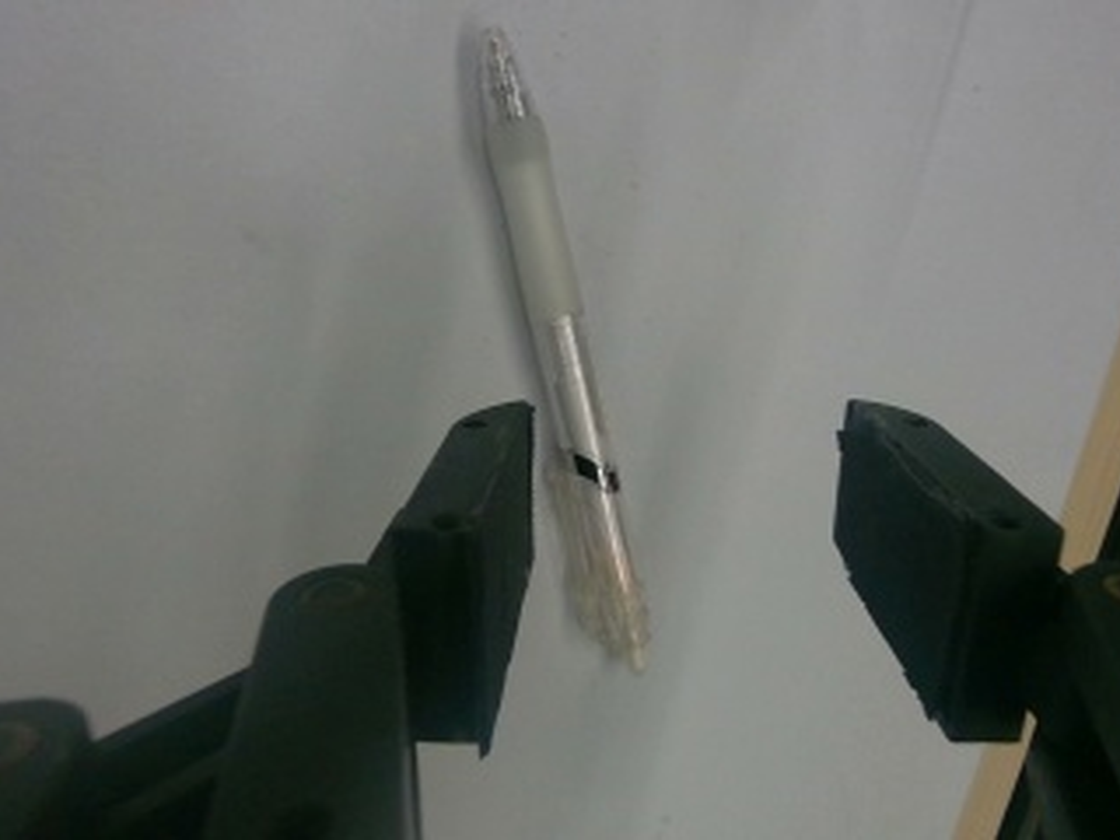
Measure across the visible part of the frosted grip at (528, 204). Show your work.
Actual size ≈ 3.7 cm
Opposite edges: (511, 124), (553, 315)
Size in the image = √((553 − 511)² + (315 − 124)²) = 196 px
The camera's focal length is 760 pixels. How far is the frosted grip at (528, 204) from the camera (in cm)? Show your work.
Distance = focal length × actual size / size in the image = 760 × 3.7 / 196 = 14.3 cm
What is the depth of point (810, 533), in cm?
22.4
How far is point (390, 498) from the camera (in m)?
0.156
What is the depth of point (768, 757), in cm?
23.9
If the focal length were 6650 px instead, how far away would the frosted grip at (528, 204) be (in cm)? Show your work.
Distance = focal length × actual size / size in the image = 6650 × 3.7 / 196 = 125.5 cm
